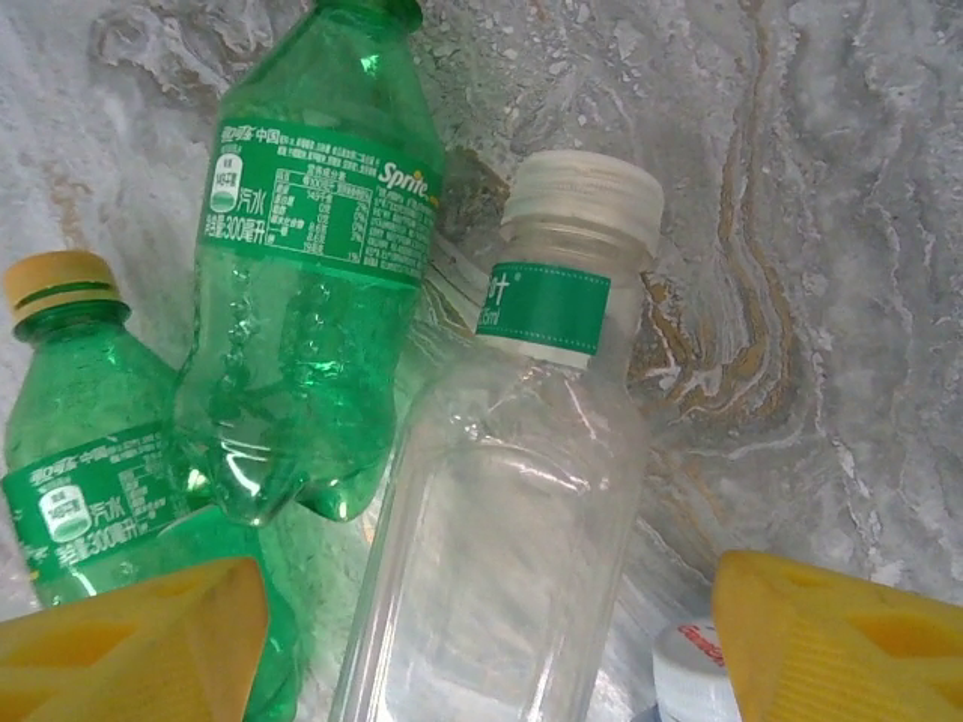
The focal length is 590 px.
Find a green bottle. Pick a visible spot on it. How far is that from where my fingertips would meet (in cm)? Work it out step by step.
Where the fingertips would meet: at (490, 584), depth ≈ 9.3 cm
Green bottle: at (328, 154), depth ≈ 13.6 cm
Ahead = object depth − fingertip depth = 13.6 − 9.3 = 4.3 cm
Right of the fingertips ≈ -3.7 cm
Down from the fingertips ≈ -8.4 cm
Total distance = √(ahead² + right² + down²) = √(4.3² + (-3.7)² + (-8.4)²) = 10.1 cm
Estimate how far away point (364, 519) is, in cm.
19.6
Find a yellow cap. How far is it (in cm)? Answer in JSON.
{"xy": [45, 282], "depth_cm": 17.8}
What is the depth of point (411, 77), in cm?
15.6
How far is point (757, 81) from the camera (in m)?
0.16
